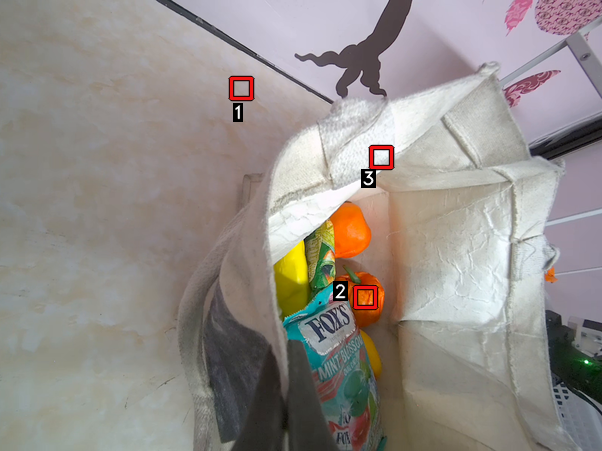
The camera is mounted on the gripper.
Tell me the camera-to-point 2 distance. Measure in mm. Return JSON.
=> {"result_mm": 332}
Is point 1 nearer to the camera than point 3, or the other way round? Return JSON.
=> {"result": "point 3"}
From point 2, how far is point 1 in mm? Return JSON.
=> {"result_mm": 384}
